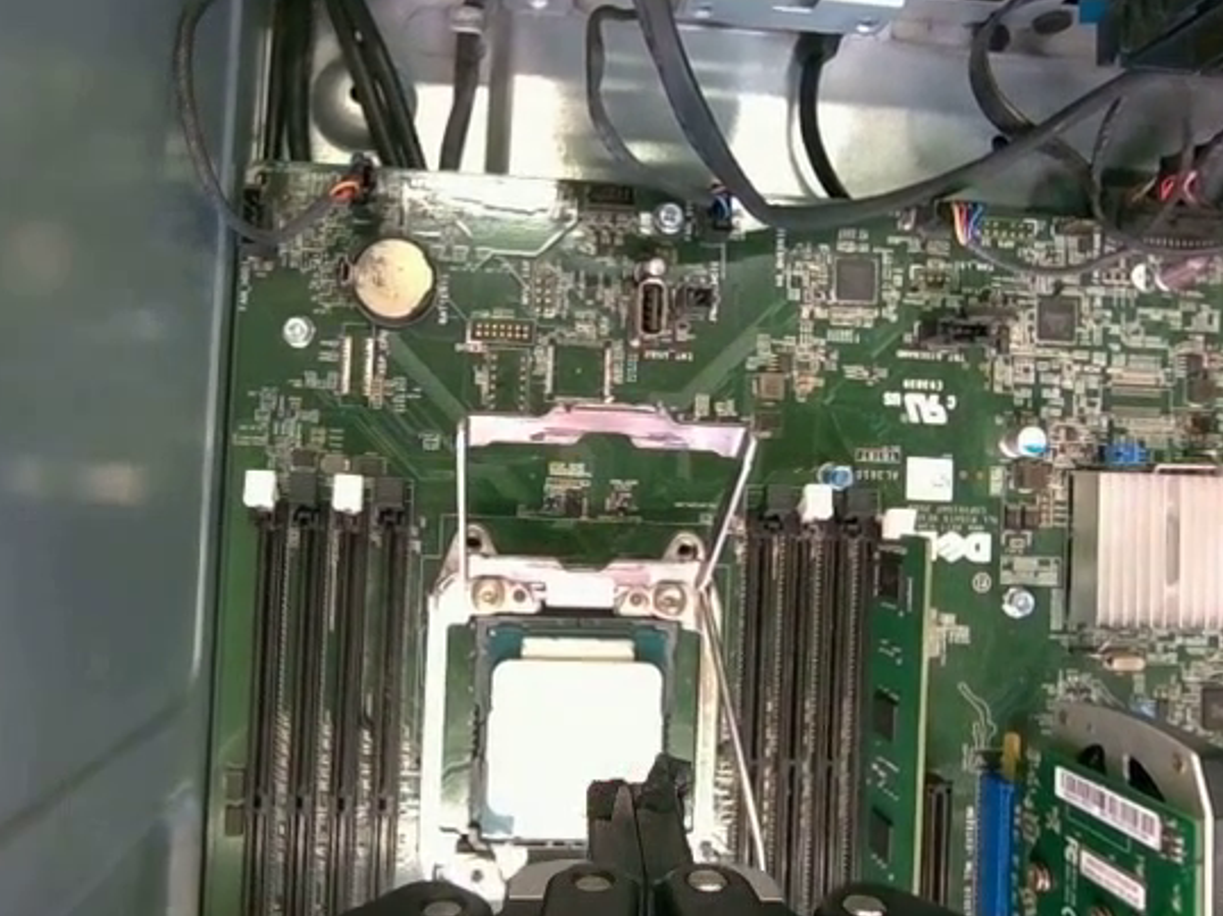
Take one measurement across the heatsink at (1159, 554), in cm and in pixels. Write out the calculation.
Physical size ≈ 4.3 cm
Opposite edges: (1159, 471), (1159, 630)
Size in pixels = 630 - 471 = 159 px
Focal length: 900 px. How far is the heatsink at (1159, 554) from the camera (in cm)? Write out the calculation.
Depth = focal length × physical size / size in pixels = 900 × 4.3 / 159 = 24.3 cm
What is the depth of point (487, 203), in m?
0.236
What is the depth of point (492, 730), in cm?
22.3
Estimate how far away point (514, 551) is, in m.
0.233
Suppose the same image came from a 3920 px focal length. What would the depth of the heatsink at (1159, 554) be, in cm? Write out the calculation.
Depth = focal length × physical size / size in pixels = 3920 × 4.3 / 159 = 106.0 cm
